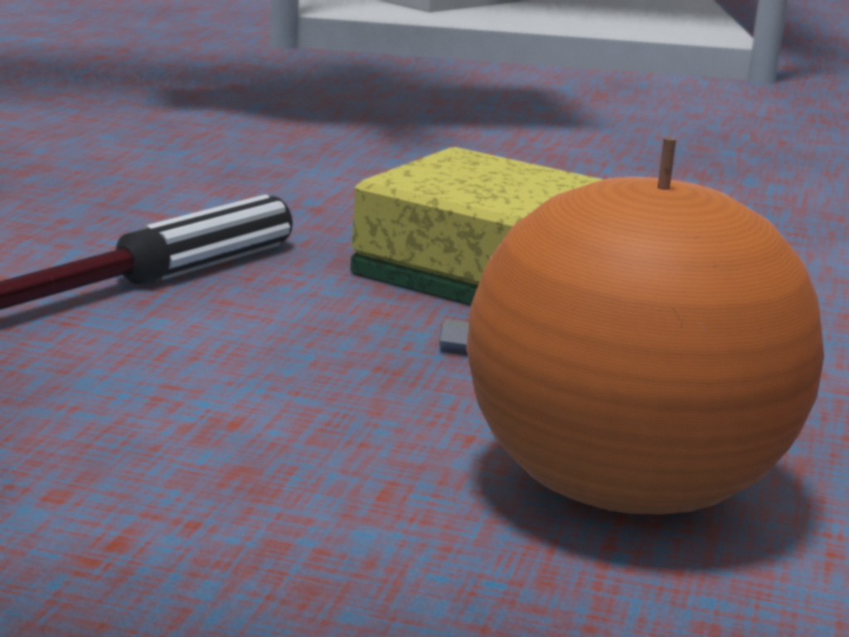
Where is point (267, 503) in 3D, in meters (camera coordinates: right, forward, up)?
(-0.032, 0.334, -0.037)

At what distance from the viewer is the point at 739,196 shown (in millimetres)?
579

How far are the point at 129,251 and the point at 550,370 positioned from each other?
0.17 meters

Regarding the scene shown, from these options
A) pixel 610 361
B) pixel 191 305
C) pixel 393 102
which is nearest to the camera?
pixel 610 361

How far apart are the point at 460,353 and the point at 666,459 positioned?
0.376 ft

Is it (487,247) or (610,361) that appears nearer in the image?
(610,361)

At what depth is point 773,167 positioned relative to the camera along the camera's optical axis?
0.62 m

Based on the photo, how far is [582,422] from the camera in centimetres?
31.2

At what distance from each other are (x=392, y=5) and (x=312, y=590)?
54.2cm

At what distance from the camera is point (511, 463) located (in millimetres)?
361

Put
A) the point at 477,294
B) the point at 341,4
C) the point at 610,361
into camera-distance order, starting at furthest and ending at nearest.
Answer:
the point at 341,4
the point at 477,294
the point at 610,361

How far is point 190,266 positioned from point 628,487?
7.07 inches

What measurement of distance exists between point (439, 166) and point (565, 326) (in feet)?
0.59

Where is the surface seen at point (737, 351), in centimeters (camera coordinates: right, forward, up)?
(5.8, 30.8, -0.6)

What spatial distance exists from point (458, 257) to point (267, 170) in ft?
0.45

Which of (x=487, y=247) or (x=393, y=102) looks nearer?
(x=487, y=247)

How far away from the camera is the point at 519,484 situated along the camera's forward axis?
35.1 cm

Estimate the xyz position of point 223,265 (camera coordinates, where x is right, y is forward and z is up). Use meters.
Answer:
(-0.057, 0.470, 0.015)

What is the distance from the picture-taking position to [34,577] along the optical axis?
0.985 feet

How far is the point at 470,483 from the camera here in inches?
13.78

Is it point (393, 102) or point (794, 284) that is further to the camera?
point (393, 102)

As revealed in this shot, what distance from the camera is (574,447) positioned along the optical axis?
0.32m

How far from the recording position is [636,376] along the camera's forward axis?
0.31m
